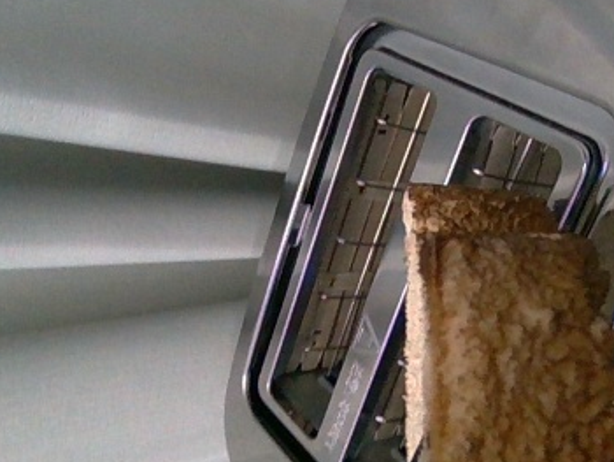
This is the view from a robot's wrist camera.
Prompt: How far is the spot at (560, 211) located from the bread at (520, 450)?
Response: 0.141 meters

Prompt: Which is further into the scene, the bread at (520, 450) or the spot at (192, 366)?
Response: the spot at (192, 366)

Prompt: Where along the depth axis is the spot at (332, 195), counting from the camera?
Response: 0.263 meters

Prompt: The spot at (481, 325) is how far from the camera?
Response: 0.060 meters

Prompt: Is the camera more than 0.5 meters away from the spot at (546, 7)? True or false?
Response: false

Prompt: Which one's further back, the spot at (560, 211) or the spot at (214, 390)?
Response: the spot at (214, 390)

Prompt: What's the distance to the spot at (172, 332) from the camera position?
Response: 0.366 meters

